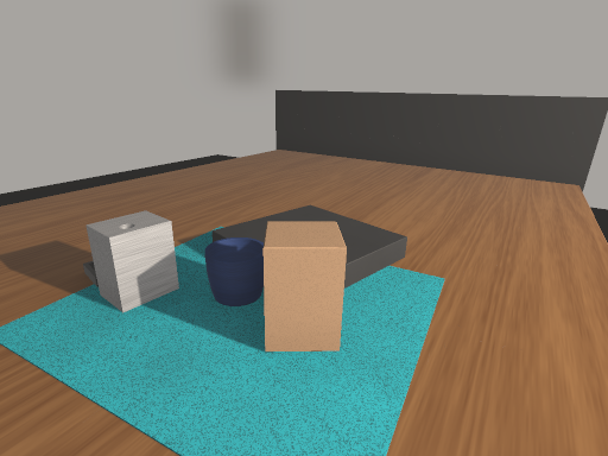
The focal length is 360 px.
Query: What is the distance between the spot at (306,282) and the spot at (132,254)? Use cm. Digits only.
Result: 17.9
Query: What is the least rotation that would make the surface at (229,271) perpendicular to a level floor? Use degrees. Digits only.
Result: 1
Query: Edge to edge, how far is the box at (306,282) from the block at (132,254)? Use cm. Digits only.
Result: 11.1
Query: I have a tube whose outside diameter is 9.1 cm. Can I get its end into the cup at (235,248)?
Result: no
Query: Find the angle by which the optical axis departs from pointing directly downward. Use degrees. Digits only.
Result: 69
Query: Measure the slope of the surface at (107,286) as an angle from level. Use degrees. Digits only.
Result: 90
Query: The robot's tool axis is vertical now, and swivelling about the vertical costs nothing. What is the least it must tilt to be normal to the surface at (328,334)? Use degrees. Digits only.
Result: 90
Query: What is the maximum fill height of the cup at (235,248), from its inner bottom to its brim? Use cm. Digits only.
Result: 4.9
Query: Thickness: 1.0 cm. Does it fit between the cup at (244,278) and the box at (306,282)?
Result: yes
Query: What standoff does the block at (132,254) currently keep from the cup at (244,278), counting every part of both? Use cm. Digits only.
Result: 3.6
